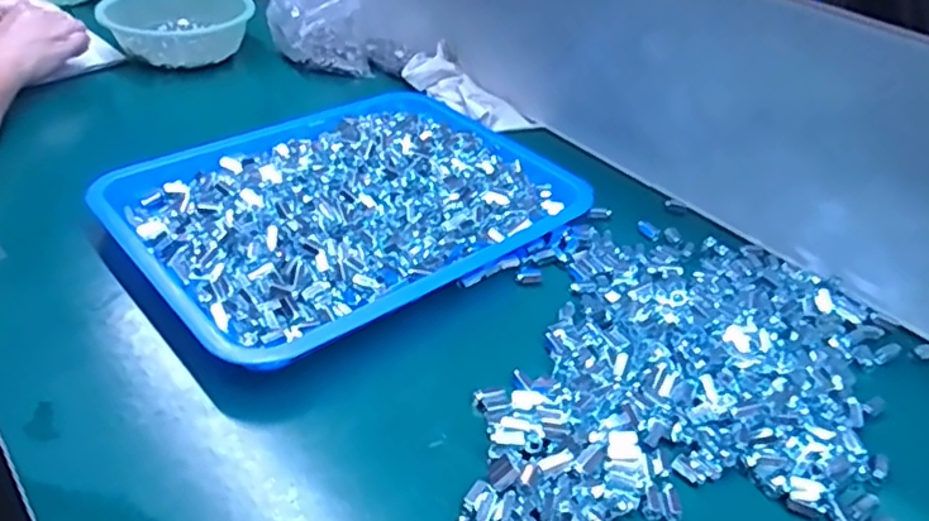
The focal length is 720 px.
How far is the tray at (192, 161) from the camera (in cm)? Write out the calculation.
Edges: (87, 203), (592, 190)
True size ≈ 46.8 cm
Apparent size = √((592 - 87)² + (203 - 190)²) = 505 px
Depth = focal length · true size / apparent size = 720 · 46.8 / 505 = 66.7 cm
